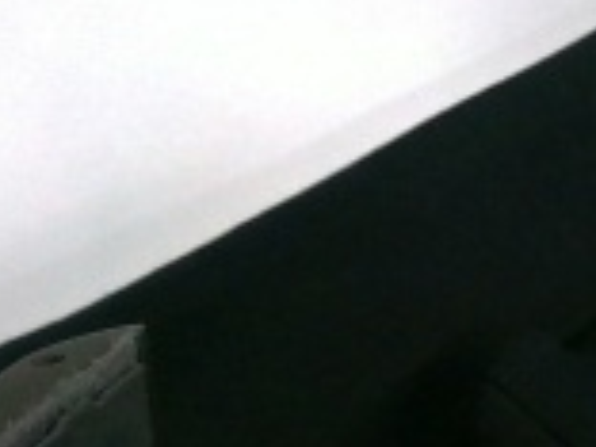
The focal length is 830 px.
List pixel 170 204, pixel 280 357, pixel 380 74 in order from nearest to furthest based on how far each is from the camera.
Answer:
pixel 280 357 < pixel 170 204 < pixel 380 74

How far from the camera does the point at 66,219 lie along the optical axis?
19.3 centimetres

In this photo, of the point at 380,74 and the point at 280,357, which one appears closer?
the point at 280,357

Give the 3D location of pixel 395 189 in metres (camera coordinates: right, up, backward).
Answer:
(0.025, 0.009, -0.209)

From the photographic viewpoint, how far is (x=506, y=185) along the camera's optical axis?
0.22 metres

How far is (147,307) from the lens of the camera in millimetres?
177

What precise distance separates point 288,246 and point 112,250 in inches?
1.44

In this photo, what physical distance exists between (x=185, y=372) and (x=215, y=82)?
8.5 centimetres

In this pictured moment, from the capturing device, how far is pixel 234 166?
210 millimetres

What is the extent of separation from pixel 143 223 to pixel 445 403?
0.253ft

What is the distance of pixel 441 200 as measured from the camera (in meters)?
0.21

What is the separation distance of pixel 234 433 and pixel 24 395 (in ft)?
0.30

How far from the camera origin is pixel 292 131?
0.721ft

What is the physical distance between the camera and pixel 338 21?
250 mm

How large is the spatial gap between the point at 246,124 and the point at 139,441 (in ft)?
0.45

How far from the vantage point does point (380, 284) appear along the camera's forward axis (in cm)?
19.1

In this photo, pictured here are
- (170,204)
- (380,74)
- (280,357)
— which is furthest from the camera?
(380,74)

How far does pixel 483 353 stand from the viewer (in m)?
0.19

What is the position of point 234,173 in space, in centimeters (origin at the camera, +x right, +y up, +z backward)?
(-1.4, 1.1, -20.8)

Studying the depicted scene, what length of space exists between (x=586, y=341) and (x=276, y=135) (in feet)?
0.31

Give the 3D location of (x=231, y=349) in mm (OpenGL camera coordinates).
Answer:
(-13, -26, -174)

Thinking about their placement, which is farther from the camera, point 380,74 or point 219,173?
point 380,74

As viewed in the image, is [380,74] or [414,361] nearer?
[414,361]
